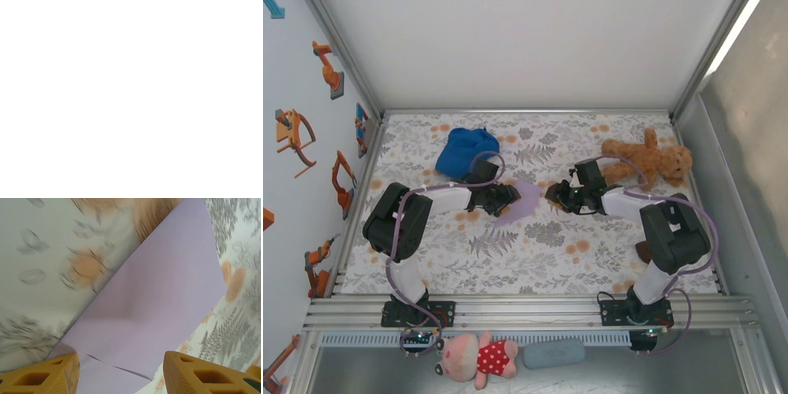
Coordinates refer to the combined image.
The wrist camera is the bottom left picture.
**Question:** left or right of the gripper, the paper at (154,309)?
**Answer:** Looks like right.

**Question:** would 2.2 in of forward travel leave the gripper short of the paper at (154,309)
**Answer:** No.

